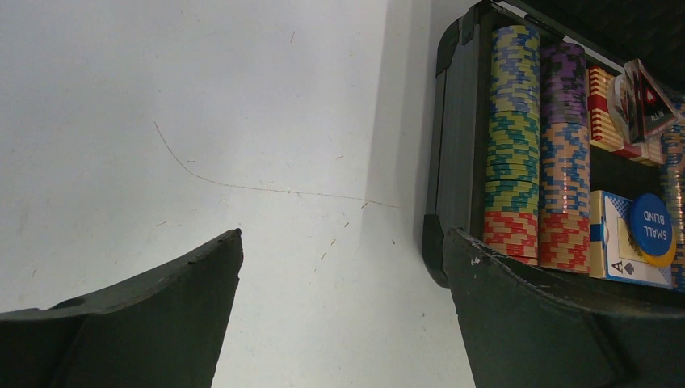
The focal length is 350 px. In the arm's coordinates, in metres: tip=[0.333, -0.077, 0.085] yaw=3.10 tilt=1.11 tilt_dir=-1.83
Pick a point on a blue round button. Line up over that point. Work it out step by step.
Blue round button: at (650, 218)
Where the gripper would land: (292, 246)
Gap right in the image ≈ 0.262 m
Gap up in the image ≈ 0.022 m
Image right, in the arm's axes = (cos(yaw), sin(yaw)) = (cos(3.10), sin(3.10)) = (-0.999, 0.042)
Image up, in the arm's axes = (-sin(yaw), cos(yaw)) = (-0.042, -0.999)
Move = gap right × image right + gap up × image up = 0.262 × (-0.999, 0.042) + 0.022 × (-0.042, -0.999) = (-0.263, -0.011) m
Target = tip + move = (0.333, -0.077) + (-0.263, -0.011) = (0.070, -0.088) m
Length of the move = √((-0.263)² + (-0.011)²) = 0.263 m
Lined up already (within 0.02 m)? 0.263 ≥ 0.02, so no
